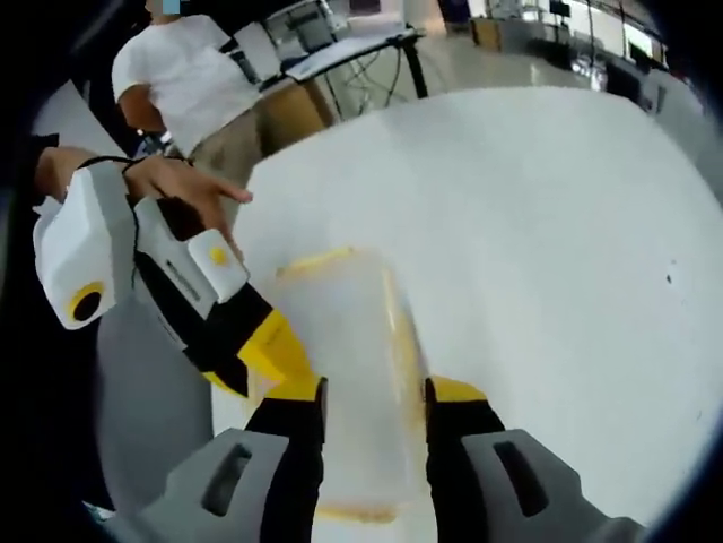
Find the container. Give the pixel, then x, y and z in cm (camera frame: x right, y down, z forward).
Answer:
(345,338), at (-2.3, 5.9, 21.1)

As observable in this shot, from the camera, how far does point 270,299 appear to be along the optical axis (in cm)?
26.4

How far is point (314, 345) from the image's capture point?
21.8 centimetres

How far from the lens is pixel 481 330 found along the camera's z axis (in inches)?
6.94

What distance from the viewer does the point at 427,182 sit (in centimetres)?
27.0

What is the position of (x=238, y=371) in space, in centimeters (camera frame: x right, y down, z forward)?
(-9.8, 7.3, 15.0)

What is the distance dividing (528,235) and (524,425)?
173 millimetres

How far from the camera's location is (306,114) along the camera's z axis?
1453 mm

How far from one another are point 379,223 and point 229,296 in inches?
7.75

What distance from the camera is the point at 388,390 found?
17.8 centimetres

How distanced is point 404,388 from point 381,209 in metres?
0.19

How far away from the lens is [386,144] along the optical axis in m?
0.34

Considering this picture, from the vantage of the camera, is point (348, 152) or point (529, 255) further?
point (348, 152)

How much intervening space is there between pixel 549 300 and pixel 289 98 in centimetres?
186.6

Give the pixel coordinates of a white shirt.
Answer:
[192,78]

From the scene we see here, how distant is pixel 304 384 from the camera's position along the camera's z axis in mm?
93

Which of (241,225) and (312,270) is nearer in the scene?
(312,270)

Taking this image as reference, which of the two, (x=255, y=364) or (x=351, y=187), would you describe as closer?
(x=255, y=364)

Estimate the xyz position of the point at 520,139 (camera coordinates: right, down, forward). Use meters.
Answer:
(0.220, -0.197, 0.260)
